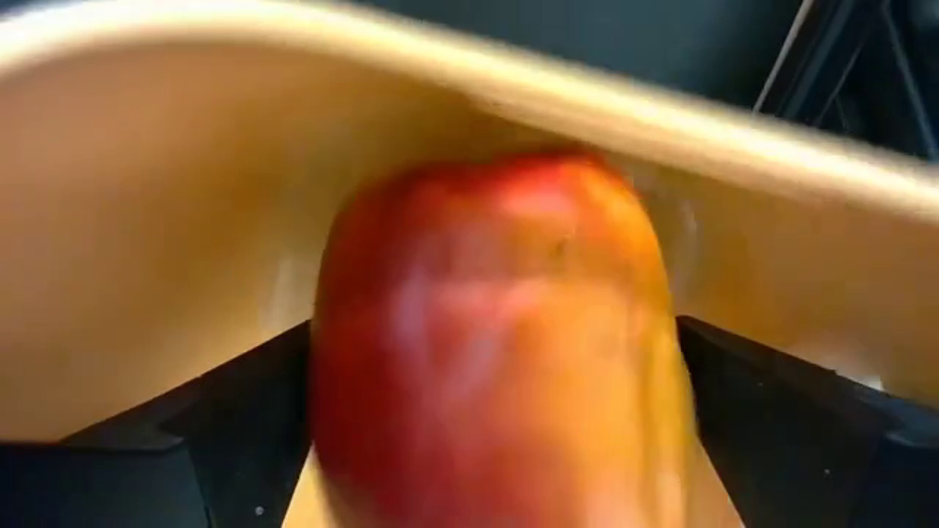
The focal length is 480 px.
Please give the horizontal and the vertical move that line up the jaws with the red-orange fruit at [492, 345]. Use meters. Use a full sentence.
The sideways and vertical offset from the gripper's axis to the red-orange fruit at [492, 345] is 0.007 m to the left and 0.020 m up.
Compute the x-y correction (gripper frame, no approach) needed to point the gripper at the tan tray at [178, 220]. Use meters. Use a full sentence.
It's 0.082 m to the left and 0.025 m up in the gripper's frame.
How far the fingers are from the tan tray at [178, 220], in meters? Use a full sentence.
The separation between the fingertips and the tan tray at [178, 220] measures 0.088 m.
